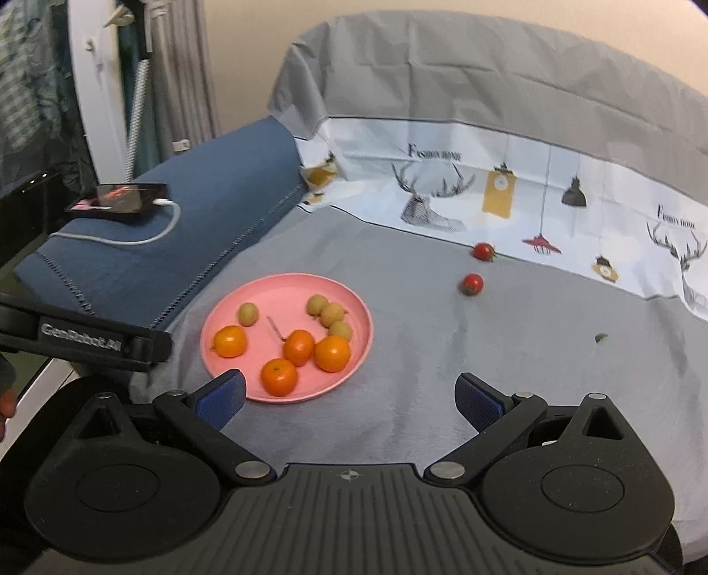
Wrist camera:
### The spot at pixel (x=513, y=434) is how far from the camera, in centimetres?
~6.8 centimetres

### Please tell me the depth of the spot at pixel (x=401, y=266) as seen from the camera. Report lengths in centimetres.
~50.5 centimetres

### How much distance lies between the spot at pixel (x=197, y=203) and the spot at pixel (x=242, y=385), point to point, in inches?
~14.6 inches

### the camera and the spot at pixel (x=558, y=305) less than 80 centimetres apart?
yes

